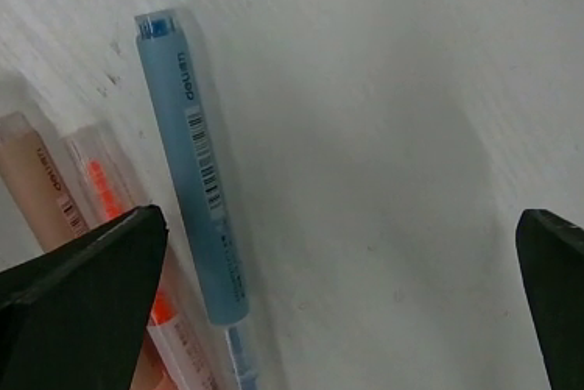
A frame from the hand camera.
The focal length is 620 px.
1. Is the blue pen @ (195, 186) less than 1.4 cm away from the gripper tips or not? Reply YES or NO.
NO
